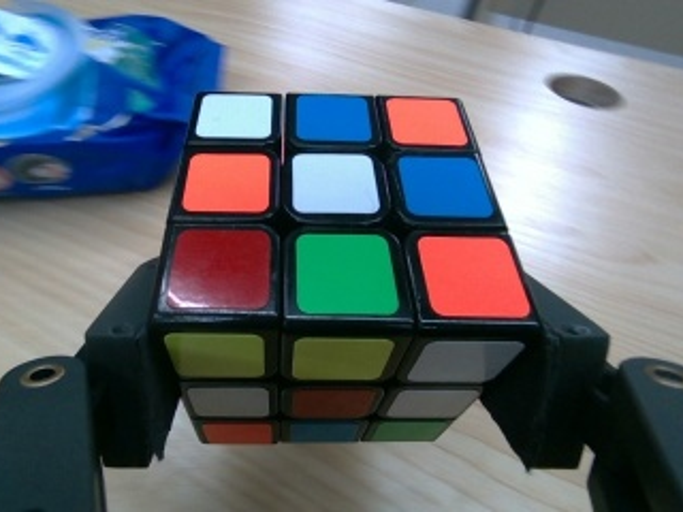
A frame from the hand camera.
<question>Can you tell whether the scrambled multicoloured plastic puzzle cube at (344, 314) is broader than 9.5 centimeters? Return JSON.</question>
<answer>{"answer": false}</answer>
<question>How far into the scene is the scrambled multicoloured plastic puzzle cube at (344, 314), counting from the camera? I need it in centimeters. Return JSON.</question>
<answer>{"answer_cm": 6.8}</answer>
